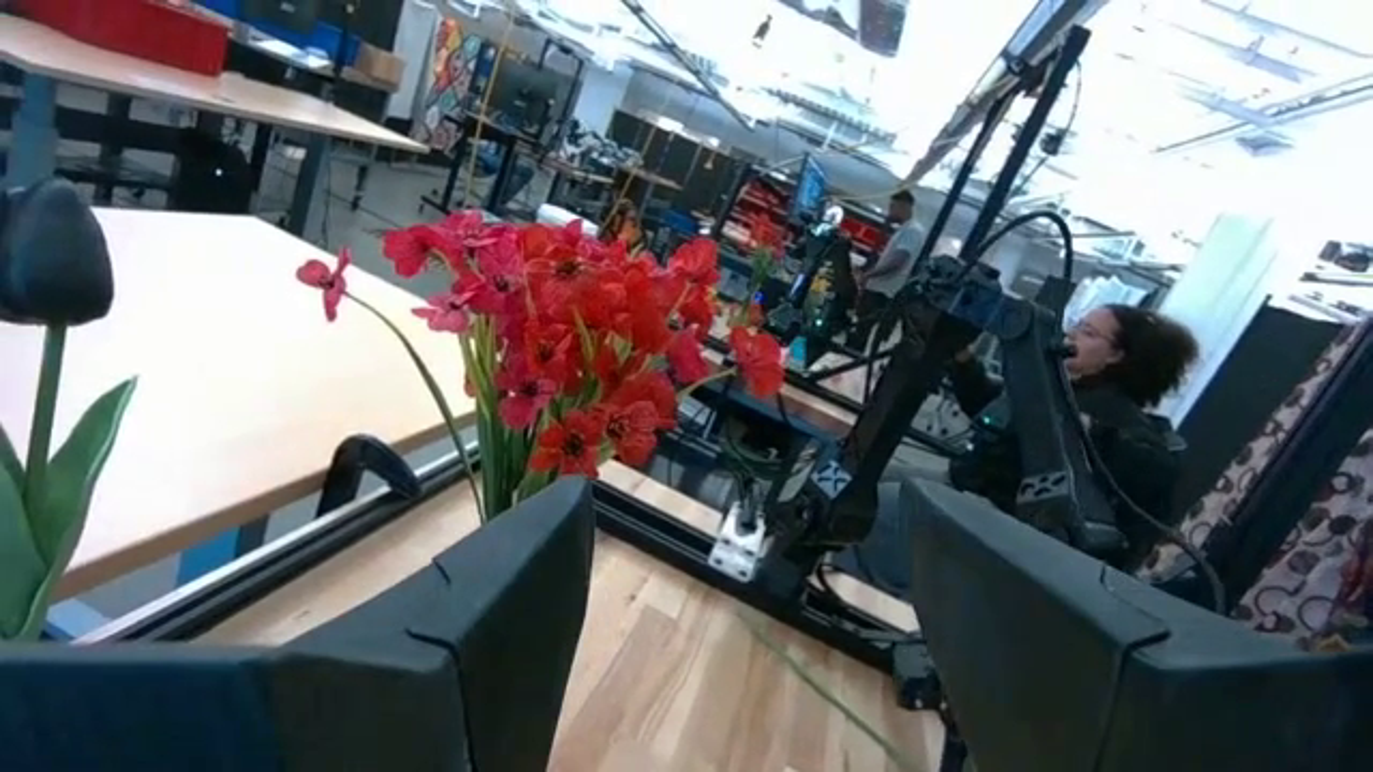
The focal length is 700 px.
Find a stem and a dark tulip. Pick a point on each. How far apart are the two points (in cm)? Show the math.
Stem: pixel (54, 335), depth ≈ 21.5 cm
Dark tulip: pixel (54, 254), depth ≈ 20.7 cm
Gap across the image ≈ 2.5 cm
Depth gap = 21.5 − 20.7 = 0.8 cm
Distance = √(gap across the image² + depth gap²) = √(2.5² + 0.8²) = 2.6 cm
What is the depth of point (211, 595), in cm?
47.5
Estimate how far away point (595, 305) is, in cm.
32.1
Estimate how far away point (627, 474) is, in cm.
92.7
